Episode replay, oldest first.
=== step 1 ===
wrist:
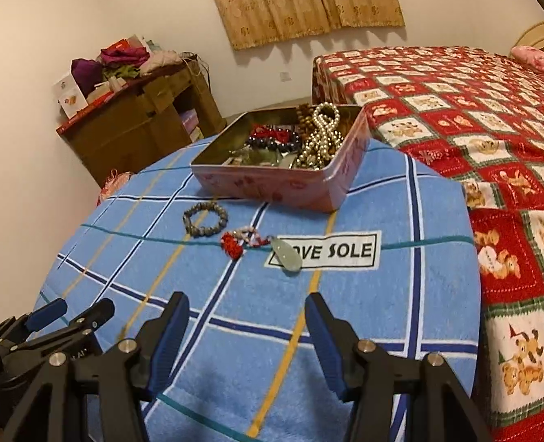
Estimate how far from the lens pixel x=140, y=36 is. 138.2 cm
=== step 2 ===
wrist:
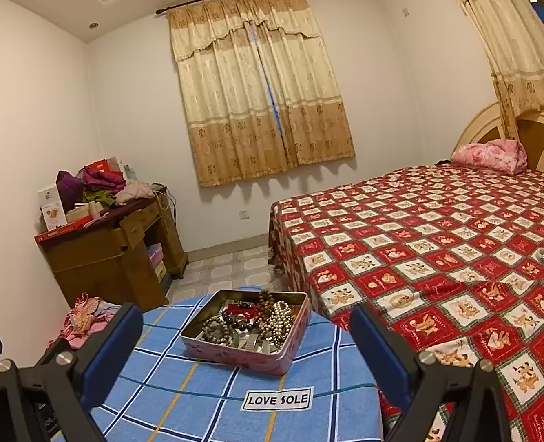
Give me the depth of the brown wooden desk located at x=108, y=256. 111.5 cm
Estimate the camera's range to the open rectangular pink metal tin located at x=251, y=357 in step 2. 32.5 cm
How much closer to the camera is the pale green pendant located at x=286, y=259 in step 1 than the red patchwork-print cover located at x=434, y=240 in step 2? 39.4 cm
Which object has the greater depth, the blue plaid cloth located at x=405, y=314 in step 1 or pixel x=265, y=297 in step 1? pixel x=265, y=297 in step 1
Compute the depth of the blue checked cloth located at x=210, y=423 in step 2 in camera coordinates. 24.5 cm
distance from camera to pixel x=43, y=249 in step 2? 102.3 cm
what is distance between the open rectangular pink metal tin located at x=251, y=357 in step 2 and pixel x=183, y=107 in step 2 224.4 cm
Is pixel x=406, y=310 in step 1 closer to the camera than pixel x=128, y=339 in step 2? nope
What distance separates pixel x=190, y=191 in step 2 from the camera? 223.4 cm
